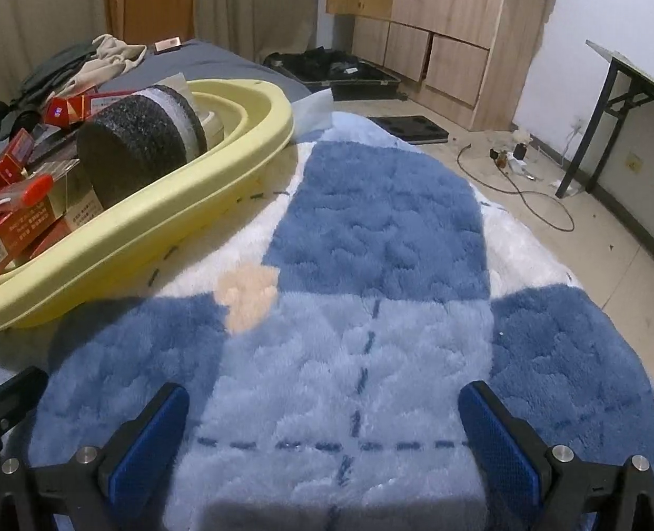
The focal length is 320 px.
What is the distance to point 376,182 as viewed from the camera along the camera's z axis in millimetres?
174

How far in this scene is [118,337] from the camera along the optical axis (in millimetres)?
107

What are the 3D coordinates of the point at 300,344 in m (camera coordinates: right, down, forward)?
(-0.009, 0.027, 0.110)

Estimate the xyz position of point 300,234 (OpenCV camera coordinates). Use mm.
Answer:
(-11, -14, 146)

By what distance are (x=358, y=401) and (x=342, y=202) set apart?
3.85 inches

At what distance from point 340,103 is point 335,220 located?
164.3cm

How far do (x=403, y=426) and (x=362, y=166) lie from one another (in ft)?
0.46

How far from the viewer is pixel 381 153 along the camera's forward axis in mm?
196

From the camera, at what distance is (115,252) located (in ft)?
0.34

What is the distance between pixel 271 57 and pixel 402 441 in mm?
2102

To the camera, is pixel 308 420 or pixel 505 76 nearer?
pixel 308 420

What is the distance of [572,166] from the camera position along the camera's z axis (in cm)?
114.2

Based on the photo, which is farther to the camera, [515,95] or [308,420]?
[515,95]

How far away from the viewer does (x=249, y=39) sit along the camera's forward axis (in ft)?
5.42

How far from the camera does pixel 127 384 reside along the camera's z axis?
97 millimetres

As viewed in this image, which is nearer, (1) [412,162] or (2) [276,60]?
(1) [412,162]

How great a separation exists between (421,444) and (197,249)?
0.12m

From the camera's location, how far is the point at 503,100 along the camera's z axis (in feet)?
4.92

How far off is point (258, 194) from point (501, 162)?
4.825 ft

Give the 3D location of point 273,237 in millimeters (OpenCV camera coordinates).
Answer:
(-24, -13, 145)

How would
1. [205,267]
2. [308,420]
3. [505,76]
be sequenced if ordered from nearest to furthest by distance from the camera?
1. [308,420]
2. [205,267]
3. [505,76]

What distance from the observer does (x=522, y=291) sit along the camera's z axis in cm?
12.5

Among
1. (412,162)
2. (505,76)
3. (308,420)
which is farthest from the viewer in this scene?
(505,76)
